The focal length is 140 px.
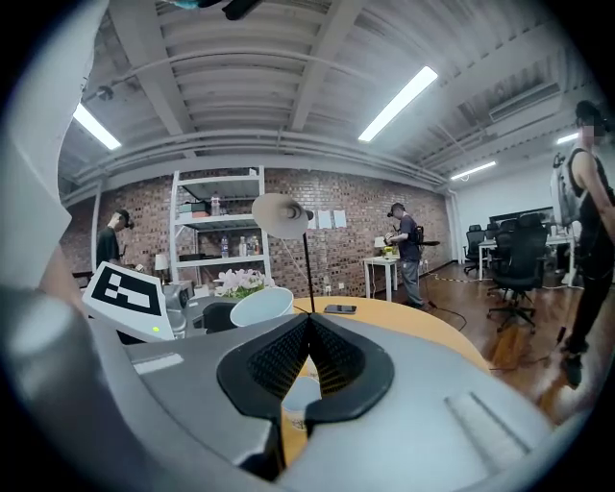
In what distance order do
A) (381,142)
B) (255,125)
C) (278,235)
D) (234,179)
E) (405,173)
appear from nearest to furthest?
(278,235) → (234,179) → (255,125) → (381,142) → (405,173)

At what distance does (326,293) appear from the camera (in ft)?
7.05

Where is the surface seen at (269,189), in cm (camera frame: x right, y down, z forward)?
(-60.4, -77.9, 200.8)

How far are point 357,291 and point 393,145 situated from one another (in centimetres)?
259.0

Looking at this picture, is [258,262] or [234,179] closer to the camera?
[234,179]

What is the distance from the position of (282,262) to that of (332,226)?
96.7 cm

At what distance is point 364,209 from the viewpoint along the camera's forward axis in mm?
2481

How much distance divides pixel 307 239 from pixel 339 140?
1554 millimetres

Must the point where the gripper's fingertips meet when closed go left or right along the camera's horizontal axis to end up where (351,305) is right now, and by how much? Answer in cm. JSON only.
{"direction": "right", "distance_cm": 21.1}

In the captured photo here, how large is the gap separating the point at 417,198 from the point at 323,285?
316.9 cm

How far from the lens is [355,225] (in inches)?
94.22

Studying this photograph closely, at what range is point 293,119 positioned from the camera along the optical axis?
4.931ft

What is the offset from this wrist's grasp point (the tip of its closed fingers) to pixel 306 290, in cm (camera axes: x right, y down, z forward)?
(-6.3, 66.0, 197.9)

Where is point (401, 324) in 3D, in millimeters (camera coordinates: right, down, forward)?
(329, 298, 436)

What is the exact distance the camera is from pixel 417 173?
8.603ft

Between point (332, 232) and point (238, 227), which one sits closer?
point (238, 227)

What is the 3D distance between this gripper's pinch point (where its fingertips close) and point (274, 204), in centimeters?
31.9

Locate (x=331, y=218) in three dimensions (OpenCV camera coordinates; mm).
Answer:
(322, -384, 2262)

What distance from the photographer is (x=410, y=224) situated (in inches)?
66.72

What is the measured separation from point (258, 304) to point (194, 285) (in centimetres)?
210.9

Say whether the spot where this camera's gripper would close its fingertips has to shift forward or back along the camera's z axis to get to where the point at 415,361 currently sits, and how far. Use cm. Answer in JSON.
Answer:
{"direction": "back", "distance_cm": 5.5}

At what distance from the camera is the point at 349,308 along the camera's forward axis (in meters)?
0.62

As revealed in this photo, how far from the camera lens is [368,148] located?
203.0 centimetres

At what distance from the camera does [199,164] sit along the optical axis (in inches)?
66.31

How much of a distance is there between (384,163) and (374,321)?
9.123 ft

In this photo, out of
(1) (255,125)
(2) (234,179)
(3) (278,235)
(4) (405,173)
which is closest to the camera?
(3) (278,235)

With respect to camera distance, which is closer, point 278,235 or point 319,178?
point 278,235
